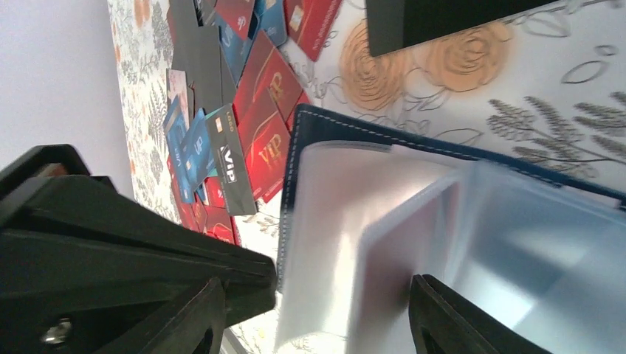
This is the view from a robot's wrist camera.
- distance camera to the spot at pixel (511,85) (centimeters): 9.7
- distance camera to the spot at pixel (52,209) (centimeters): 9.9
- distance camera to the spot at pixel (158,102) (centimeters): 39.9
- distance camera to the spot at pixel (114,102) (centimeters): 61.5
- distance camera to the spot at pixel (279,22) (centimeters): 17.9
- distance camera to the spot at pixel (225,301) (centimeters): 9.9
